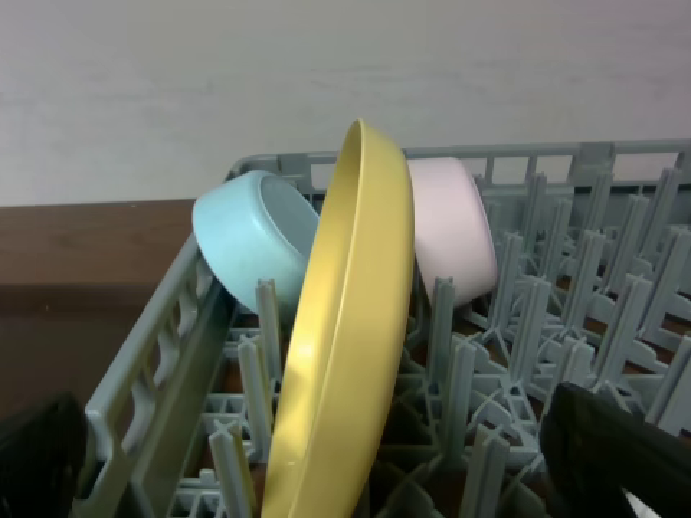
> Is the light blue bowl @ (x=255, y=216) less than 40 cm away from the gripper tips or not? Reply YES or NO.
YES
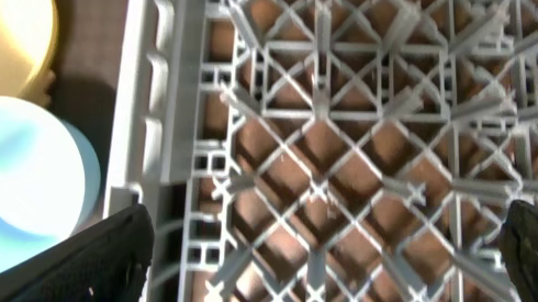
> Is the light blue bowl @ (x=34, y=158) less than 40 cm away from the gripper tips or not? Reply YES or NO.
YES
